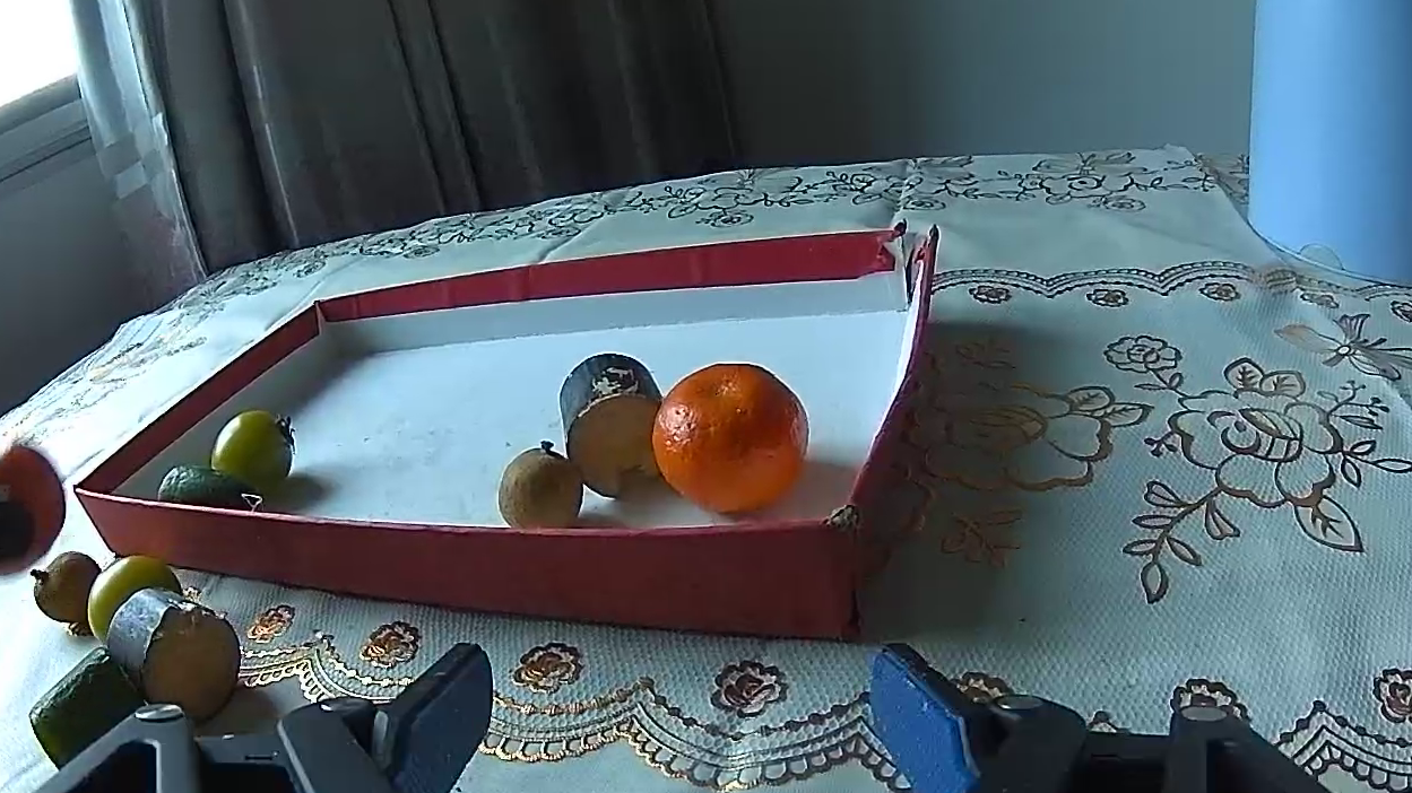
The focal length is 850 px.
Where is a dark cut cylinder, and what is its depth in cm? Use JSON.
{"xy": [170, 648], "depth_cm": 19.9}
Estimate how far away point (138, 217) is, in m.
0.805
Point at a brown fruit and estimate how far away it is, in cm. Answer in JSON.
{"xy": [540, 484], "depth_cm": 23.9}
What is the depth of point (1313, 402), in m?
0.229
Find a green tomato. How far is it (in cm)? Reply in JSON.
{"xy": [252, 446], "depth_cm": 30.2}
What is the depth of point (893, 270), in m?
0.328
